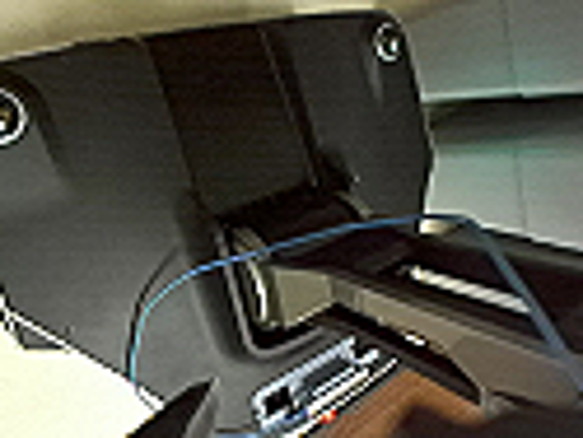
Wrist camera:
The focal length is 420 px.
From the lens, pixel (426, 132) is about 715 mm away.
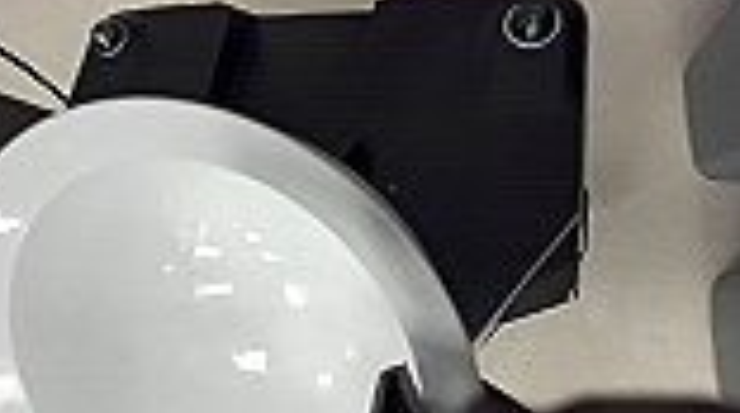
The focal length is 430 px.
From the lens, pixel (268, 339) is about 166 mm away.
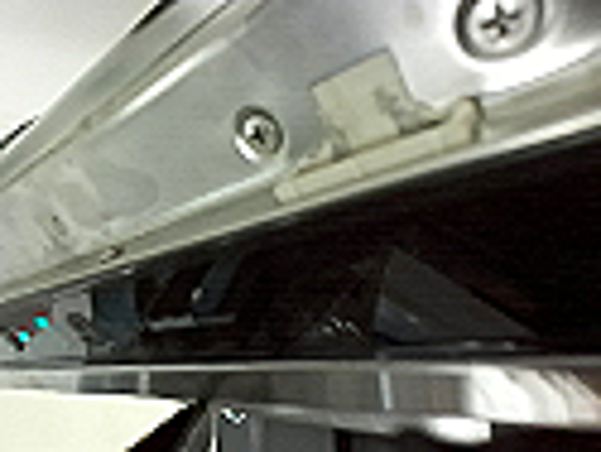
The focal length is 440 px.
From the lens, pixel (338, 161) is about 137 mm away.
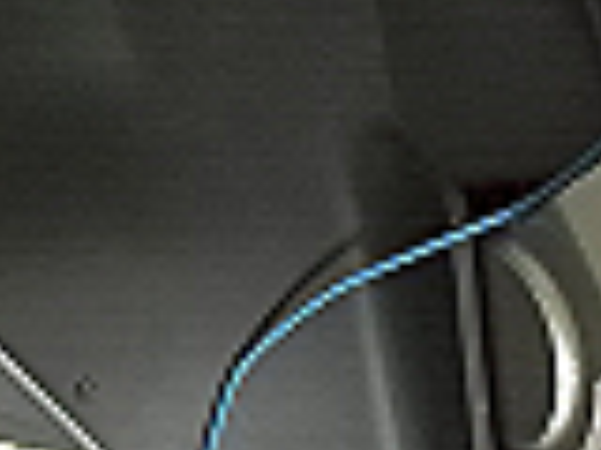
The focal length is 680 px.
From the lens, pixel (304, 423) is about 329 mm away.
